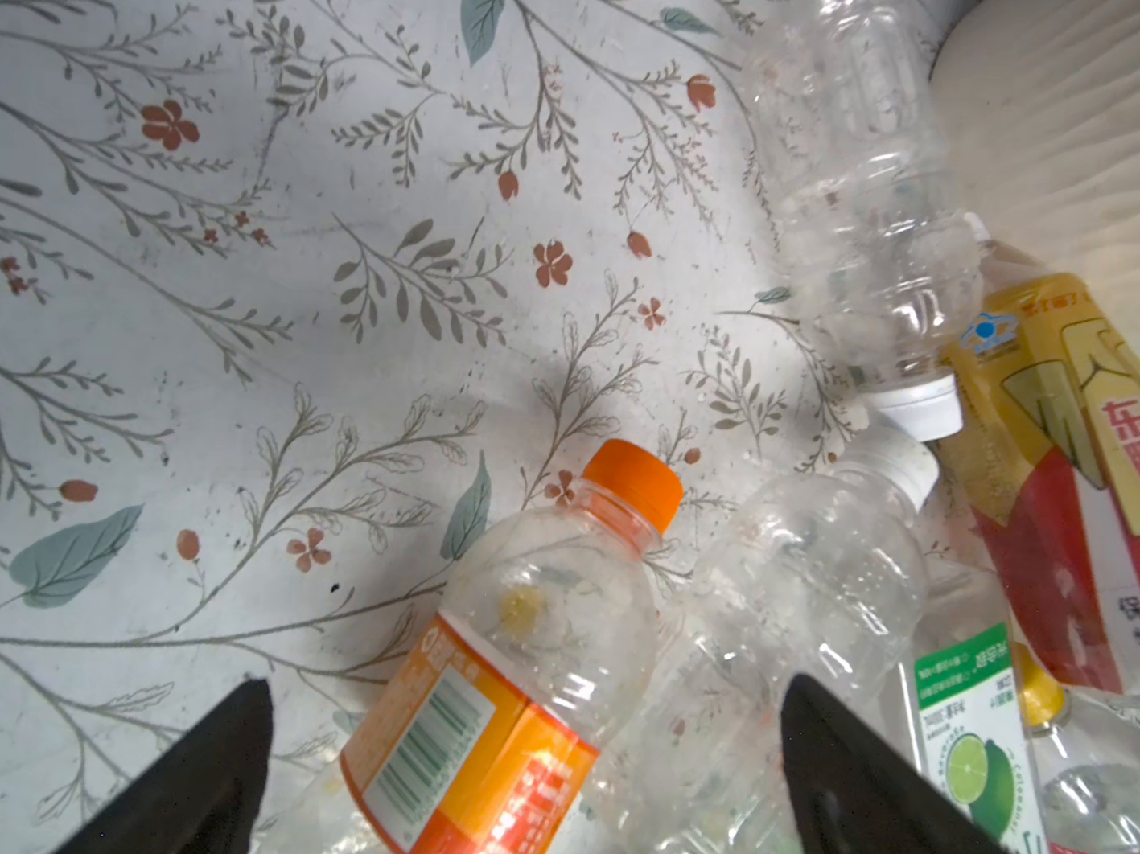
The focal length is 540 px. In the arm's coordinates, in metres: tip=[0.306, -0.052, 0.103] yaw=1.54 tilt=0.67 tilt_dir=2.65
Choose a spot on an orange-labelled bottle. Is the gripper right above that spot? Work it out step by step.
Orange-labelled bottle: at (504, 669)
Going straight down, the gripper lands at: (456, 637)
Offset right in the image ≈ 0.009 m
Offset up in the image ≈ -0.006 m
Image right, in the arm's axes = (cos(yaw), sin(yaw)) = (cos(1.54), sin(1.54)) = (0.031, 1.000)
Image up, in the arm's axes = (-sin(yaw), cos(yaw)) = (-1.000, 0.031)
Move = offset right × image right + offset up × image up = 0.009 × (0.031, 1.000) + (-0.006) × (-1.000, 0.031) = (0.006, 0.009) m
New position = tip + move = (0.306, -0.052) + (0.006, 0.009) = (0.312, -0.043) m
Distance to move = √(0.006² + 0.009²) = 0.011 m
Lined up (within 0.02 m)? 0.011 < 0.02, so yes
